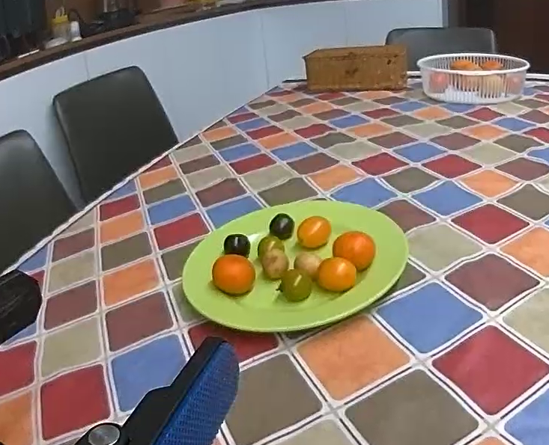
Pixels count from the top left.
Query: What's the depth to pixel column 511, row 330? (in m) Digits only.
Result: 0.319
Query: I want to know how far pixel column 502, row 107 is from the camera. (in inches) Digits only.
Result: 33.0
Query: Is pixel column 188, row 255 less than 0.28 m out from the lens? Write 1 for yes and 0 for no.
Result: 0
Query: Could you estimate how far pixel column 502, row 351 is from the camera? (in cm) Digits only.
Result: 30.3
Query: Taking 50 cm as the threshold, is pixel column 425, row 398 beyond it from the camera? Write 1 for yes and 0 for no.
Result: 0
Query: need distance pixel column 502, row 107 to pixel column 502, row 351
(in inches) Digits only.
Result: 27.4
